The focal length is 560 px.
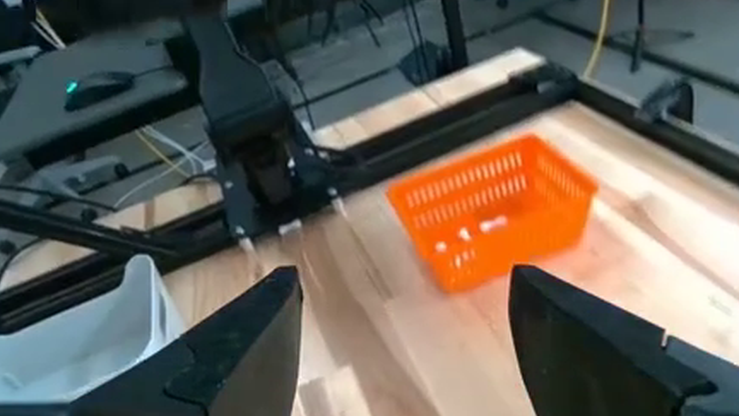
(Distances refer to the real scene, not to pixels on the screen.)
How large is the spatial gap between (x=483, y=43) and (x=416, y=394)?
282.5 cm

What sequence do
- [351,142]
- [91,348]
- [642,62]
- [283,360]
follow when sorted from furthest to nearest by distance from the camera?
[642,62] > [351,142] > [91,348] > [283,360]

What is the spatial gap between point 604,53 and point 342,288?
243.3cm

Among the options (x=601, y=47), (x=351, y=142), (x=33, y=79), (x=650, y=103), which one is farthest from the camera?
(x=601, y=47)

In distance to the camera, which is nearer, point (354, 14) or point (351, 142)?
point (351, 142)

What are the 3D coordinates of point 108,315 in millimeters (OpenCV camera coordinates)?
(-236, 97, 497)

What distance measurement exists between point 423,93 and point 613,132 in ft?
0.90

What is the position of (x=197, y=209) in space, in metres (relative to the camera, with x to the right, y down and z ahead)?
(-0.203, 0.002, 0.650)

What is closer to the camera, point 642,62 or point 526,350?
point 526,350

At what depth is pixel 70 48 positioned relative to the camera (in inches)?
50.53

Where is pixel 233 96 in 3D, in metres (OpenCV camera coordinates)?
(-0.132, -0.108, 0.532)

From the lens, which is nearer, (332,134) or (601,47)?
(332,134)

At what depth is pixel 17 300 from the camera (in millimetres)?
602

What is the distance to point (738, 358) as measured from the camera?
1.176ft

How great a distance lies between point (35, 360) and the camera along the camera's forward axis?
497 millimetres

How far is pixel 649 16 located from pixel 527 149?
8.810 feet

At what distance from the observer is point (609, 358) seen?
0.07 m

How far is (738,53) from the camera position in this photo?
2.24 metres

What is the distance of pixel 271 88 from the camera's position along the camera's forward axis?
0.54 meters

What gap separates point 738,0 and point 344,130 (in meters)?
2.72

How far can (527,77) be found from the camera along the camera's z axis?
0.69 m

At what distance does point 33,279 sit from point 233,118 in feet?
1.03

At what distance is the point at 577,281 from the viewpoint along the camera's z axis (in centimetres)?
44.2
